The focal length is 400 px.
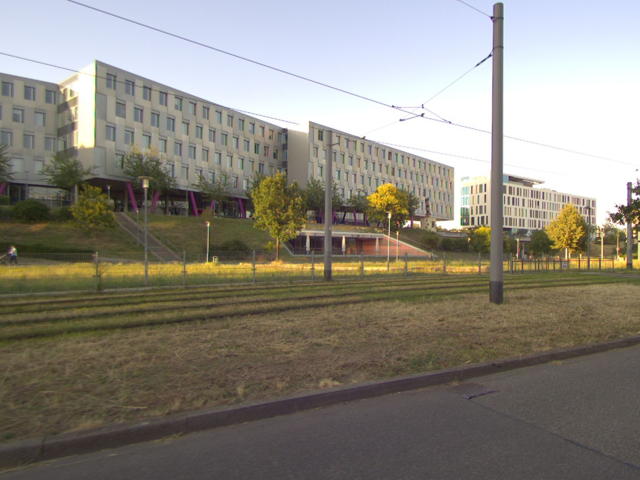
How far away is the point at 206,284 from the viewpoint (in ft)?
47.8

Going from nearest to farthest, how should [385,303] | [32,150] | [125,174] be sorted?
[385,303]
[125,174]
[32,150]

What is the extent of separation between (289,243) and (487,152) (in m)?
51.0

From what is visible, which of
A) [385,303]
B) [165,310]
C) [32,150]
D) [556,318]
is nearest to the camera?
[556,318]

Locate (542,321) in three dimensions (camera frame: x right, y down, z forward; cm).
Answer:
(426, 149, 742)

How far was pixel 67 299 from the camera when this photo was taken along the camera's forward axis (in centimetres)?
1052

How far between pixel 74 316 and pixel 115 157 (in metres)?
62.4

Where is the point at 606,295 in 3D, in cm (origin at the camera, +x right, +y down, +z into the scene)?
(799, 149, 1074)

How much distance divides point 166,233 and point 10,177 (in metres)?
32.7

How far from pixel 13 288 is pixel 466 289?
48.0 feet

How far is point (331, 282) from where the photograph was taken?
14.8 m

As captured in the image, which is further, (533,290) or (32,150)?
(32,150)

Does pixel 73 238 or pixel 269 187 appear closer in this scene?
pixel 269 187

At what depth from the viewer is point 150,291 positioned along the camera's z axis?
11.8m

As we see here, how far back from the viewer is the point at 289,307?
902 centimetres

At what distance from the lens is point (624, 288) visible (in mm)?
12628

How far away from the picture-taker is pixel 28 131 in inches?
2684

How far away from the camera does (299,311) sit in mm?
8170

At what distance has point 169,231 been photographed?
54.1m

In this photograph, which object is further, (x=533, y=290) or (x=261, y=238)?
(x=261, y=238)

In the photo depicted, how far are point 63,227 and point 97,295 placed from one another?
1741 inches

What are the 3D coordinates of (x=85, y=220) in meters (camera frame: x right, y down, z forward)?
(-26.28, -2.08, 47.52)

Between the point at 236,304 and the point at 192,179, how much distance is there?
67443mm
